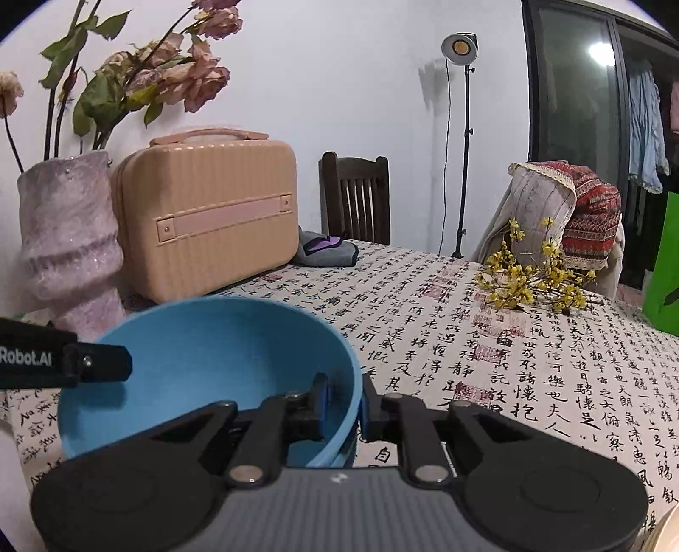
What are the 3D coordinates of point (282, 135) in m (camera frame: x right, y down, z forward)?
(-0.154, -0.451, 0.737)

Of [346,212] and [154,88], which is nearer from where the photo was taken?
[154,88]

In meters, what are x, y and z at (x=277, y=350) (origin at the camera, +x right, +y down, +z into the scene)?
(-0.039, 0.027, 0.190)

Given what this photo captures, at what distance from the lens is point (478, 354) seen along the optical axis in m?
0.350

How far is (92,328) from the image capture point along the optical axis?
294 millimetres

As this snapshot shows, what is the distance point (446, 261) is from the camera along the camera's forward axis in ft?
2.229

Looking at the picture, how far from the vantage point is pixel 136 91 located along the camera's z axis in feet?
0.834

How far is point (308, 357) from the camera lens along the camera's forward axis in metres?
0.176

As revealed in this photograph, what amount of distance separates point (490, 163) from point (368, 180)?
953 millimetres

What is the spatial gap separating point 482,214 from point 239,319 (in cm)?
181.9

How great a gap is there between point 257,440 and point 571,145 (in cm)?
226.0

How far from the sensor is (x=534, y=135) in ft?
4.831

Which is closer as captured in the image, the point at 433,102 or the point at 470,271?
the point at 470,271

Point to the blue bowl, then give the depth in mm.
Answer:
(203, 352), 192 mm

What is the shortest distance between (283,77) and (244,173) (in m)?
0.451

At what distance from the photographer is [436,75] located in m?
1.522

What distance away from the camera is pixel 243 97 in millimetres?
597

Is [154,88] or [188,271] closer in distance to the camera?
[154,88]
